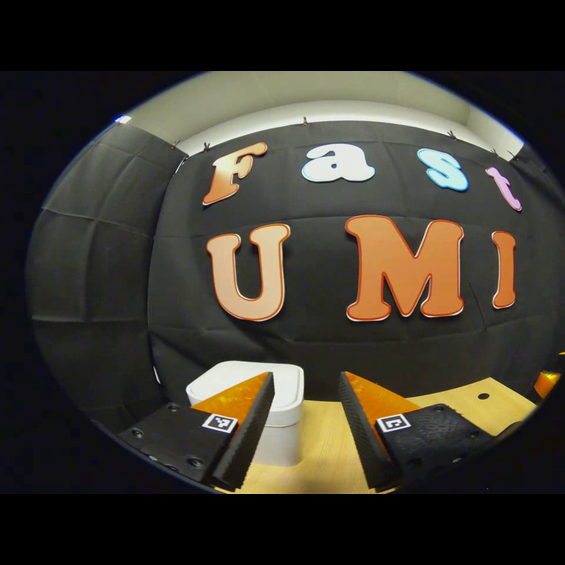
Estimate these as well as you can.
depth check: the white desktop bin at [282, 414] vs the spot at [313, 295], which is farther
The spot at [313, 295], by depth.
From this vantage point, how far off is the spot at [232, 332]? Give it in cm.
I'd estimate 60.7 cm.
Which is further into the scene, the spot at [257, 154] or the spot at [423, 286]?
I'd go with the spot at [257, 154].
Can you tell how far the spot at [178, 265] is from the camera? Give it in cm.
Roughly 66.7 cm.
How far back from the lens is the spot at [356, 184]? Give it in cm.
The depth is 47.5 cm.
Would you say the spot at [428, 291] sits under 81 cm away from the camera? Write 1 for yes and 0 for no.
1
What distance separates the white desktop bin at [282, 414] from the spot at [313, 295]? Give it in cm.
Roughly 36.3 cm.
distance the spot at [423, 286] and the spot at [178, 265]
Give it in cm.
My estimate is 83.8 cm.
